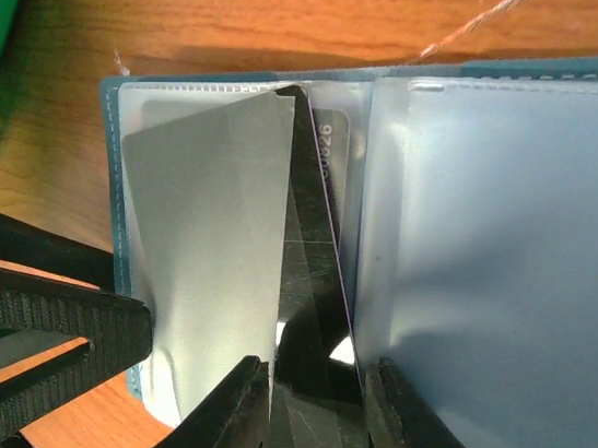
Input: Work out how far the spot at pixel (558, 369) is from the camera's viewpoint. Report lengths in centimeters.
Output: 6.9 cm
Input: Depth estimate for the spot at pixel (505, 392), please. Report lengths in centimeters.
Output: 7.4 cm
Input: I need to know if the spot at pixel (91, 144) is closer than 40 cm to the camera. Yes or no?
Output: Yes
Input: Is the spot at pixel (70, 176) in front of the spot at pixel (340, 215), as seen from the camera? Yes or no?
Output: No
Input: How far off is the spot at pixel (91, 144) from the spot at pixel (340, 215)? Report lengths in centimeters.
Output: 11.0 cm
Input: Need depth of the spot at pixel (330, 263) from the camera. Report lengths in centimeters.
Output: 8.8 cm
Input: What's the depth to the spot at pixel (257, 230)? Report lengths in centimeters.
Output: 9.4 cm
